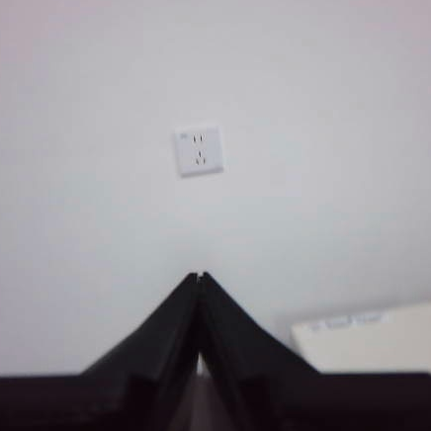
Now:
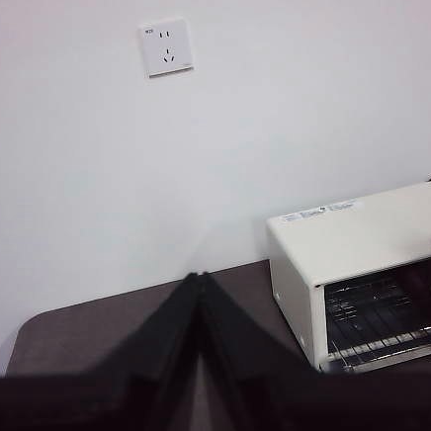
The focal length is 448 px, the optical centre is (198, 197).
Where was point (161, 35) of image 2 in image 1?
[195, 139]
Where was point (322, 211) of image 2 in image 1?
[348, 322]
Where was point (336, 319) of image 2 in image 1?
out of view
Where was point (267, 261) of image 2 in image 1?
hidden
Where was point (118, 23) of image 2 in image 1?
[155, 127]
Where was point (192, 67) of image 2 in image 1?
[222, 169]
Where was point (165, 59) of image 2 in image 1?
[197, 161]
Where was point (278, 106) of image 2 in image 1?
[305, 208]
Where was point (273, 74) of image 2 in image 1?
[301, 179]
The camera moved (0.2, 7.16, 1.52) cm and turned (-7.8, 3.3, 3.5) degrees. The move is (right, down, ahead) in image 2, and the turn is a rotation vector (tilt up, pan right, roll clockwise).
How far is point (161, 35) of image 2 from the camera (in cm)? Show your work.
Match in image 1: (195, 139)
Lens distortion: small
With the camera's turn undone = (195, 139) rotated by (7.8, -3.3, -3.5) degrees = (163, 76)
Disparity in y = 76 - 35 = 41 px
Pixels from centre = 76 - 197 = -121 px
Depth = (focal length * move down - pixels from centre * move ahead) / disparity = (448 * 7.16 - (-121) * 1.52) / 41 = (3207.68 - (-183.92)) / 41 = 3391.6 / 41 = 82.7 cm
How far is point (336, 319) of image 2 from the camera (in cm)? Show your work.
Match in image 1: out of view, so can't triangulate
Depth: about 77.3 cm
